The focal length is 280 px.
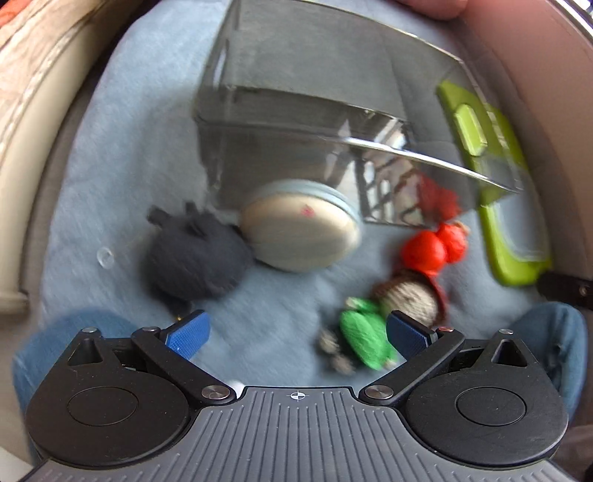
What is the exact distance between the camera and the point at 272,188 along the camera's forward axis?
19.6cm

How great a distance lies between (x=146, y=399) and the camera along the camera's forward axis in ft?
0.17

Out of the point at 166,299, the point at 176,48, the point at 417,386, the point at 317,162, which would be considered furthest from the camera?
the point at 176,48

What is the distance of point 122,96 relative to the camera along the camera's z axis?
10.78 inches

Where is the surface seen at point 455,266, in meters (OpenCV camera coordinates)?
(0.202, 0.027, 0.311)

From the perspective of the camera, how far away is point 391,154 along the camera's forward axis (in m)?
0.17

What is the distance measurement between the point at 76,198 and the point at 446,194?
0.38 metres

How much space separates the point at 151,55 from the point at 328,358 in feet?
1.53

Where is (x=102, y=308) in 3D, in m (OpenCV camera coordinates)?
(-0.189, 0.062, 0.217)

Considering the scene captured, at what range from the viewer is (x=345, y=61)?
0.28m

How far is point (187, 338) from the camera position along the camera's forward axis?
0.11 meters

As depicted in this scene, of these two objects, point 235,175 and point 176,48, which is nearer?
point 235,175

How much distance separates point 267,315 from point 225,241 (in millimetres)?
90

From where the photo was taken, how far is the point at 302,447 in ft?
0.14

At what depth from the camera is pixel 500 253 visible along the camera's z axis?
30.0cm

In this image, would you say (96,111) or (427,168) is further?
(96,111)

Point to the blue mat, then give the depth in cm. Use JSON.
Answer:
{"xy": [122, 141], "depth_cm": 26.1}

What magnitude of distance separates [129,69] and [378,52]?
1.117ft
